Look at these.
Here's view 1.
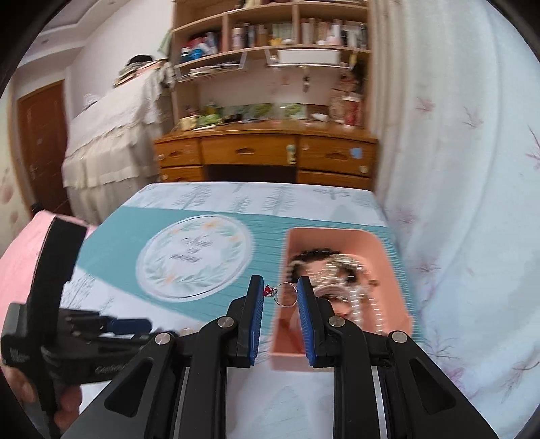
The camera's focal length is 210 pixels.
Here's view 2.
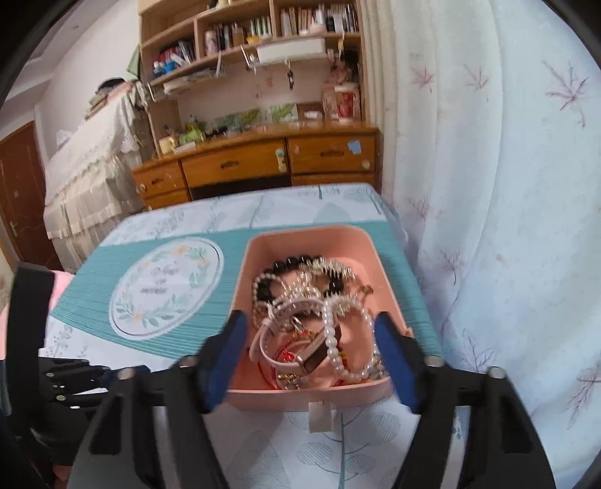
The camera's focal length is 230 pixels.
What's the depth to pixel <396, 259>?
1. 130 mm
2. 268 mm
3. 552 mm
2.
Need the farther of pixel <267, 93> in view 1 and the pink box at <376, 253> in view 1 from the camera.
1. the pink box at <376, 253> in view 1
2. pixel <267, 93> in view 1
2.
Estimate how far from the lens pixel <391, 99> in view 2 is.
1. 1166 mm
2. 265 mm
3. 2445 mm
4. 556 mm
4.
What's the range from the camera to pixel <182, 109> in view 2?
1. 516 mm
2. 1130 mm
2.
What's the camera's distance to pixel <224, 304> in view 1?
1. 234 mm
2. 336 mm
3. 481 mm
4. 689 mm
1.
